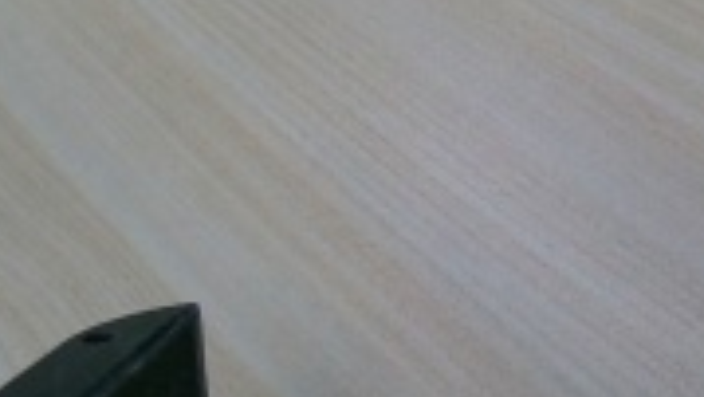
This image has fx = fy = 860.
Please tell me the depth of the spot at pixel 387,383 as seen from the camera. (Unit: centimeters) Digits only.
12.8

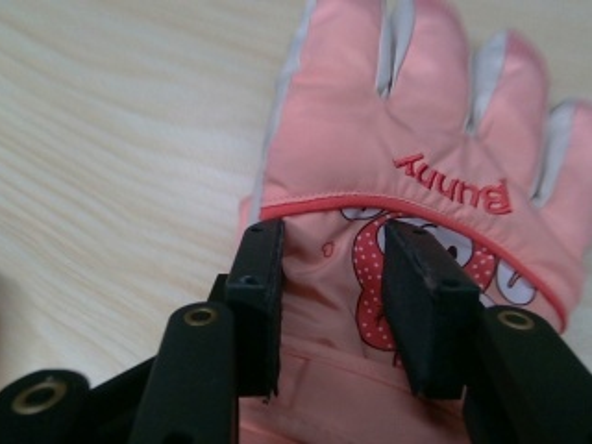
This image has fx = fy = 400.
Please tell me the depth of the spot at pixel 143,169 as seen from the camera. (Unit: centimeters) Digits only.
16.7

